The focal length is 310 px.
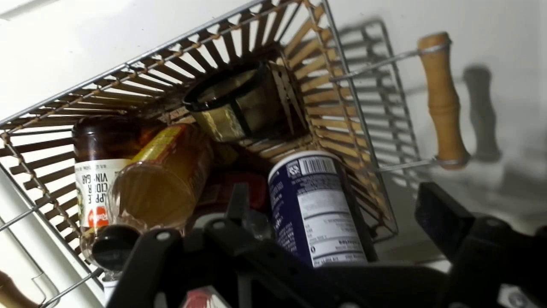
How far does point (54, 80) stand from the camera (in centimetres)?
35.9

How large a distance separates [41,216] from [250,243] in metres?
0.31

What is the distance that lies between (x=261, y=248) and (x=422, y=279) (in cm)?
4.8

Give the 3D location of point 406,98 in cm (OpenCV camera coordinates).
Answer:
(15.6, -6.9, 37.5)

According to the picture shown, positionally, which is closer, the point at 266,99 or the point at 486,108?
the point at 266,99

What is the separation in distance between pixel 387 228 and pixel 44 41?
420 millimetres

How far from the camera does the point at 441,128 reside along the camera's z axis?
25.0 centimetres

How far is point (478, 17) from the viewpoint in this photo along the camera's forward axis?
1.113ft

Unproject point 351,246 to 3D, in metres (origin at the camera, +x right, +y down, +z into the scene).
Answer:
(0.060, 0.071, 0.246)

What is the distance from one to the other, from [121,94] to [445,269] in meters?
0.44

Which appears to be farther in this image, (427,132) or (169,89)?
(427,132)

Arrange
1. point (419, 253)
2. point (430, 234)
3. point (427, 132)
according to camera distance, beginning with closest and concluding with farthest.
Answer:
point (430, 234) < point (427, 132) < point (419, 253)

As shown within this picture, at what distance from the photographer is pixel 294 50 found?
0.33 m

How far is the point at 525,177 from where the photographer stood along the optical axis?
40.3 cm

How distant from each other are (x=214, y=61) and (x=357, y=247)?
0.23 metres

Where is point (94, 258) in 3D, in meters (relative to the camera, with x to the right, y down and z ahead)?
(-0.119, 0.067, 0.206)

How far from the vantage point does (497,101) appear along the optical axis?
368 mm

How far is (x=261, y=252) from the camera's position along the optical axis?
3.64 inches

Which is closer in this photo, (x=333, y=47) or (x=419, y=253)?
(x=333, y=47)

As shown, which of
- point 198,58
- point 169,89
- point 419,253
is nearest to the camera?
point 198,58

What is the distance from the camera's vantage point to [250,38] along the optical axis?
0.32 m

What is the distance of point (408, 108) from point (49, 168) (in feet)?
1.34

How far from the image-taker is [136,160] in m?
0.27
